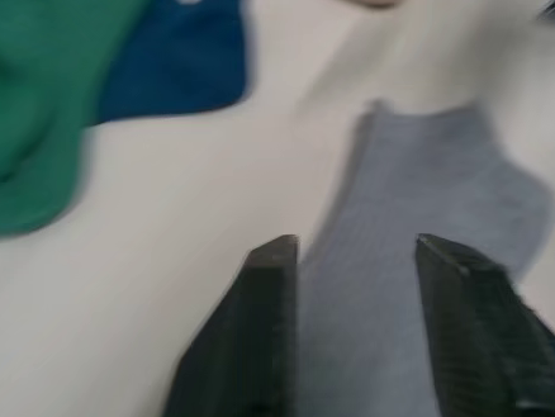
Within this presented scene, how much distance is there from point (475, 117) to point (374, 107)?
5.8 centimetres

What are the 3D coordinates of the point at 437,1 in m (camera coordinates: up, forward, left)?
(0.149, 0.348, -0.115)

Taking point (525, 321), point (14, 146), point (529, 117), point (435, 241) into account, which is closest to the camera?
point (525, 321)

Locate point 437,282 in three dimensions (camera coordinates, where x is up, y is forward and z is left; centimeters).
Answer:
(-1.2, 8.3, -2.7)

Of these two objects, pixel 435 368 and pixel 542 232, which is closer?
pixel 435 368

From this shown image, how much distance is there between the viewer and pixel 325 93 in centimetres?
26.6

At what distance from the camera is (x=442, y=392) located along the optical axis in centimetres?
7.9

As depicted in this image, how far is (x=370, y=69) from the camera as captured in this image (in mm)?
285

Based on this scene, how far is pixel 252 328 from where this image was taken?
0.215 ft

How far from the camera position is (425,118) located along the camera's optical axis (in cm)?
26.0

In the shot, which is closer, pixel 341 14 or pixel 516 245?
pixel 516 245

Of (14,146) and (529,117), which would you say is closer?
(14,146)

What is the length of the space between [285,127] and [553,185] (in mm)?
140

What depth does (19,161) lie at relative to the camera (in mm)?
204

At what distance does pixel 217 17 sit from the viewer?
27.0cm

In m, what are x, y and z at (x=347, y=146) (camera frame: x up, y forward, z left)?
(0.030, 0.243, -0.035)

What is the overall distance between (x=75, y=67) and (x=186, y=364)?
0.212m

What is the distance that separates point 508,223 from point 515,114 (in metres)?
0.090

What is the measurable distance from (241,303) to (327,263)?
12.8cm

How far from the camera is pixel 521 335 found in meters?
0.063

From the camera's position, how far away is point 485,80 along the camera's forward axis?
11.56 inches

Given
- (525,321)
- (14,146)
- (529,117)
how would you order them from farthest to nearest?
1. (529,117)
2. (14,146)
3. (525,321)

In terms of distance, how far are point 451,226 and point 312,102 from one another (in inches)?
3.86
